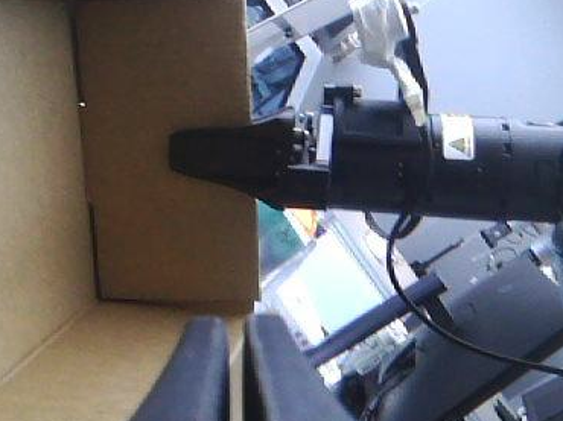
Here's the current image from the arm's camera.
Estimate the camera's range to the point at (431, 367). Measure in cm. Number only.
130.2
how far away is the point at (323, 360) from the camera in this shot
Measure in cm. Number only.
142.5
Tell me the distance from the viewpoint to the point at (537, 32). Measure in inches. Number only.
147.1
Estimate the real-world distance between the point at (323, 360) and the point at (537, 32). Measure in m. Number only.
2.830
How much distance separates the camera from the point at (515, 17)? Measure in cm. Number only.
375.5
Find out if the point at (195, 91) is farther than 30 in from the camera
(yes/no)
No
